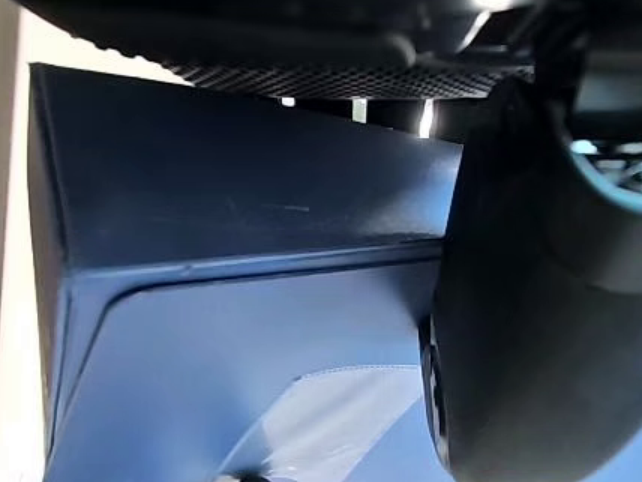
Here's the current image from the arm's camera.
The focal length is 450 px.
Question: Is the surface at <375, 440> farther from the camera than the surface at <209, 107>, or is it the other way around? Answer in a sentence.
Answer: Between the surface at <375, 440> and the surface at <209, 107>, the object deeper in the scene is the surface at <375, 440>.

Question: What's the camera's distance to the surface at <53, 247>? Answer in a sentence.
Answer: Relative to the camera, the surface at <53, 247> sits at a depth of 7.8cm.

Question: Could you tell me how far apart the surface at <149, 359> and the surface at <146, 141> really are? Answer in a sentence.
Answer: The vector from the surface at <149, 359> to the surface at <146, 141> has a length of 4.1cm.

